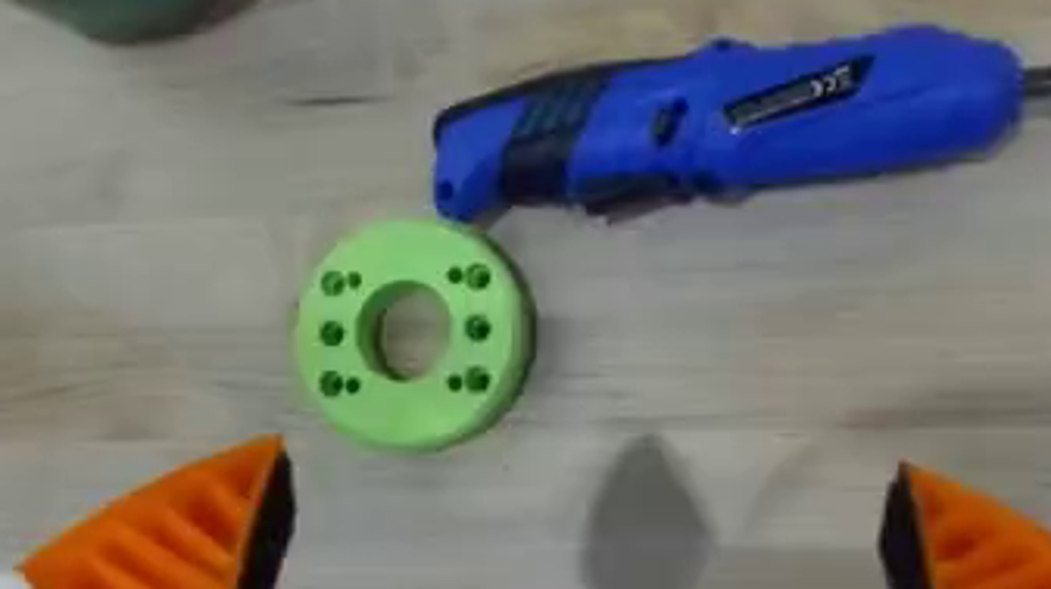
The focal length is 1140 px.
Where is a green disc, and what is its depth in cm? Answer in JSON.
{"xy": [416, 416], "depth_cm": 42.1}
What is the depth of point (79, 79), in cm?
48.7
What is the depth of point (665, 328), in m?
0.424
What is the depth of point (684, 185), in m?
0.401
